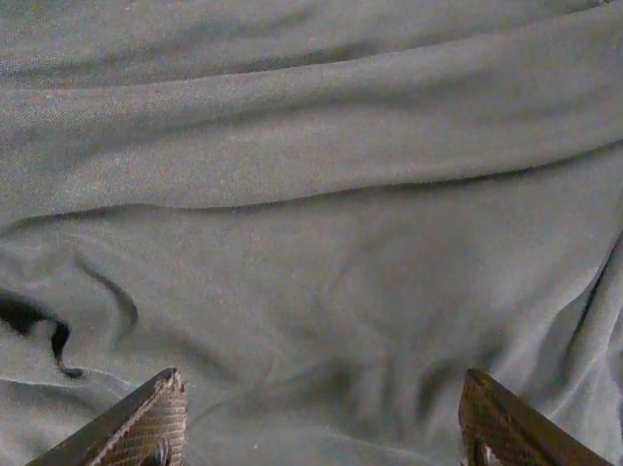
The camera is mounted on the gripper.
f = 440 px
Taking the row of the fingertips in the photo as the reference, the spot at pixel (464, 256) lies above it.
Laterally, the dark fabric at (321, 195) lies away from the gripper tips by 3 mm to the left.
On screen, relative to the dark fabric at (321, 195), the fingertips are lower.
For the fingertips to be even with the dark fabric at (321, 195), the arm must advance 162 mm.
